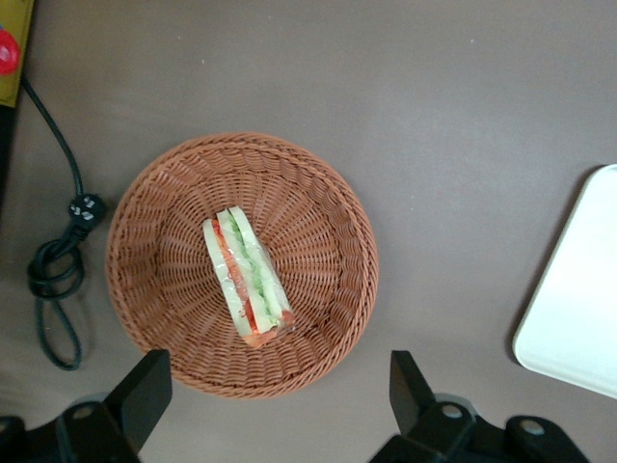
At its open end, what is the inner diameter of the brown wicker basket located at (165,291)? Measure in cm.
27
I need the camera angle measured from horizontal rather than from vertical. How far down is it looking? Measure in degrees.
82
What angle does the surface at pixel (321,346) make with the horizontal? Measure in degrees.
61
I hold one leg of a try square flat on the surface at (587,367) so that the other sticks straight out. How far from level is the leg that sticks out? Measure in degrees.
89
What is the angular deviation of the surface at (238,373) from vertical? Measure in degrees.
32
